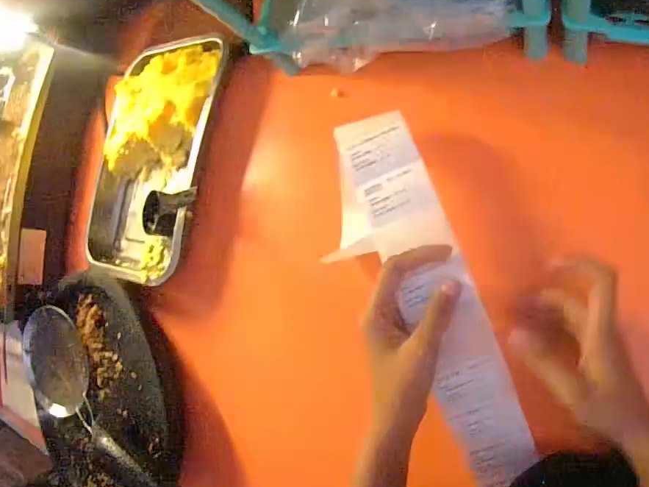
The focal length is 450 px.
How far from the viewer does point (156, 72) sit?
1.852ft

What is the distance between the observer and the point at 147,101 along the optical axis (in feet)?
1.792

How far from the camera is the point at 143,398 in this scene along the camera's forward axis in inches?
20.29

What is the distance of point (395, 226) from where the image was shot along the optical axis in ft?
1.212

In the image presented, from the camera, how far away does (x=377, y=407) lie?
312mm

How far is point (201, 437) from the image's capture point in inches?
19.81

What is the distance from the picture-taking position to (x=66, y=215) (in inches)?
24.80

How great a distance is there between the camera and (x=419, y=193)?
0.367 metres

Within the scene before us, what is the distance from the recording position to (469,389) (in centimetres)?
32.8

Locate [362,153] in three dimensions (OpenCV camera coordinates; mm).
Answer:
(31, -78, 390)

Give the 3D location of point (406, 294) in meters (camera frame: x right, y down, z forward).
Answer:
(0.064, 0.040, 0.347)

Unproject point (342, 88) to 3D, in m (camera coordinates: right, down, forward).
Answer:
(0.012, -0.167, 0.471)
